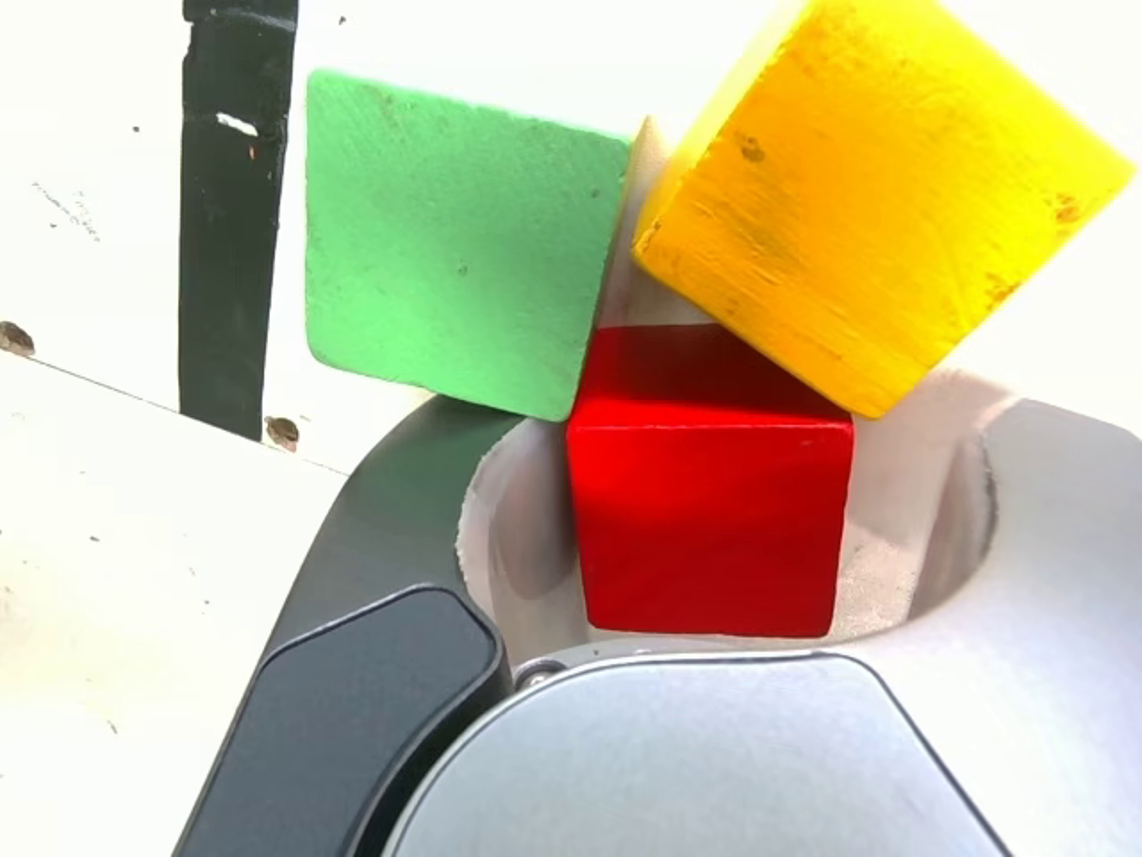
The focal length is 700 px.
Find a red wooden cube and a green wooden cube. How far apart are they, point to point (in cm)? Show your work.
Red wooden cube: pixel (709, 529), depth: about 10.5 cm
Green wooden cube: pixel (454, 243), depth: about 8.8 cm
Offset in the image plane: about 5.2 cm
Depth offset = 10.5 - 8.8 = 1.7 cm
Straight-line distance = sqrt(offset in the image plane^2 + depth offset^2) = sqrt(5.2^2 + 1.7^2) = 5.5 cm
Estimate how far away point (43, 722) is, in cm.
23.4
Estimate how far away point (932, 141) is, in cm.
7.3
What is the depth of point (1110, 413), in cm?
12.8
